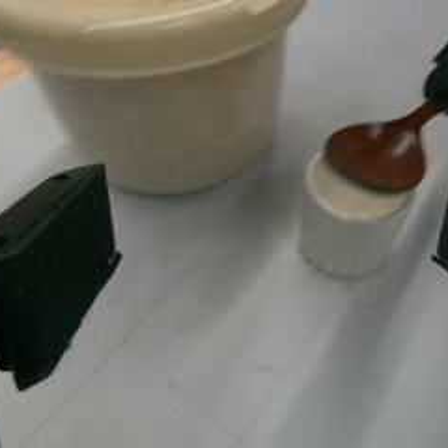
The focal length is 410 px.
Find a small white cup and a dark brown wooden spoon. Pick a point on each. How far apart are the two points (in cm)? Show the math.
Small white cup: at (353, 217), depth: about 22.1 cm
Dark brown wooden spoon: at (372, 150), depth: about 23.4 cm
Offset across the image: about 4.2 cm
Depth offset = 23.4 - 22.1 = 1.3 cm
Straight-line distance = sqrt(offset across the image^2 + depth offset^2) = sqrt(4.2^2 + 1.3^2) = 4.4 cm
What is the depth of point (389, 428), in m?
0.221
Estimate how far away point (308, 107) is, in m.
0.381
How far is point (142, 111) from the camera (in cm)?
22.8
